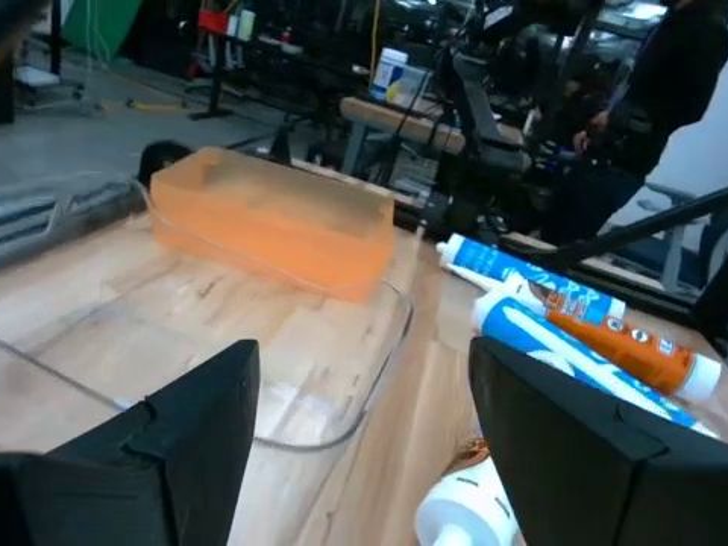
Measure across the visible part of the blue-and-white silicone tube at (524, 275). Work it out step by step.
Actual span ≈ 23.9 cm
Edges: (437, 246), (625, 309)
Span in the image = √((625 − 437)² + (309 − 246)²) = 198 px
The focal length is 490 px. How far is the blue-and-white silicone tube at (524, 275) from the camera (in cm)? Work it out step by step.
Depth = focal length × actual span / span in the image = 490 × 23.9 / 198 = 59.1 cm
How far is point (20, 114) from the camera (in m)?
3.704
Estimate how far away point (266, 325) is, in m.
0.445
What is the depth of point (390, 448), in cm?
34.8
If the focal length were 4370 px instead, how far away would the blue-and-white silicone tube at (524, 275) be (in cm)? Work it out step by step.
Depth = focal length × actual span / span in the image = 4370 × 23.9 / 198 = 527.5 cm
